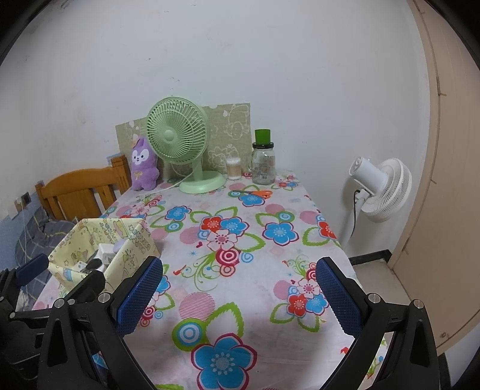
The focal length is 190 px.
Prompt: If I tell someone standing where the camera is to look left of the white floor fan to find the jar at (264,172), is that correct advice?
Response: yes

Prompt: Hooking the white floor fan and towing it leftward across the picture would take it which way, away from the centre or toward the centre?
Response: toward the centre

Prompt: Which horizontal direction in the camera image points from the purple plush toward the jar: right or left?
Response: right

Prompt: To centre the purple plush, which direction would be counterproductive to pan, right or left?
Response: right

